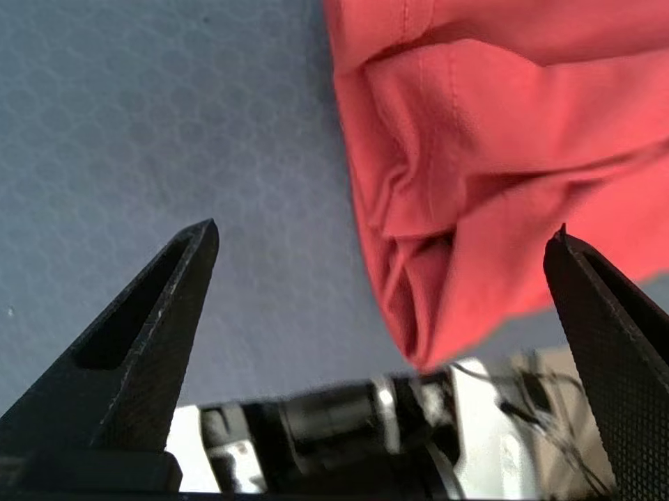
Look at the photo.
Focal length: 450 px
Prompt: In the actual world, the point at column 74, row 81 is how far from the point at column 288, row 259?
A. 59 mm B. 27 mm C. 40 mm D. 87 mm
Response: D. 87 mm

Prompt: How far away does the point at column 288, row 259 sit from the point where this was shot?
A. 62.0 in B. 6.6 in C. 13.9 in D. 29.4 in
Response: B. 6.6 in

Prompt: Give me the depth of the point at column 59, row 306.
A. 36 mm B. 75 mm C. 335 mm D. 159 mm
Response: D. 159 mm

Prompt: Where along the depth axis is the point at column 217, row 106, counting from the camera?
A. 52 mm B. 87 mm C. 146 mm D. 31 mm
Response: C. 146 mm

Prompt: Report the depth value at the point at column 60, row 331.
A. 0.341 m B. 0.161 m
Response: B. 0.161 m

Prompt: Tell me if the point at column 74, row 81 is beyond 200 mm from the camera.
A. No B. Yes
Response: A. No

